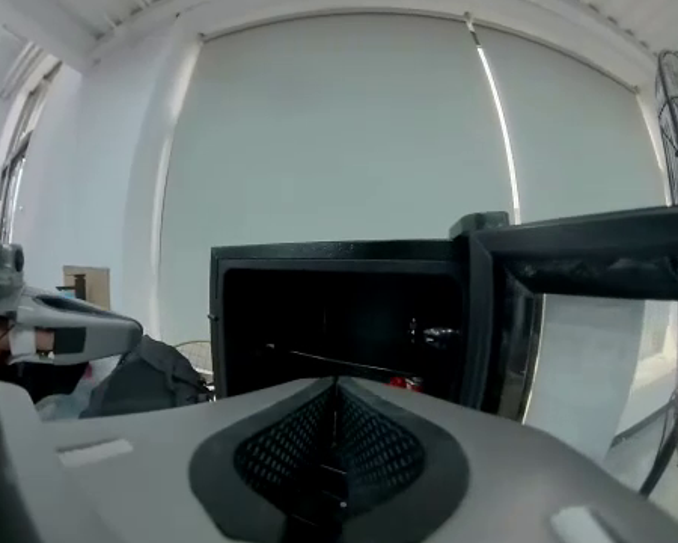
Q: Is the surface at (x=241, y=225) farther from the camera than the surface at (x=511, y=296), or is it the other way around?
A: I think the surface at (x=241, y=225).
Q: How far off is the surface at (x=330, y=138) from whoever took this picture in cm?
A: Somewhere near 94.3 centimeters.
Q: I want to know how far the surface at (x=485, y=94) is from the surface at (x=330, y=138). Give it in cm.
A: roughly 86.5 centimeters
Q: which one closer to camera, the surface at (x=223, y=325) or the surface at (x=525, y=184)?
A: the surface at (x=223, y=325)
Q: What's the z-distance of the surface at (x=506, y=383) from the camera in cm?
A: It's about 13.6 centimeters away.
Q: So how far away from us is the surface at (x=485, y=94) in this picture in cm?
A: I'd estimate 87.4 centimeters.
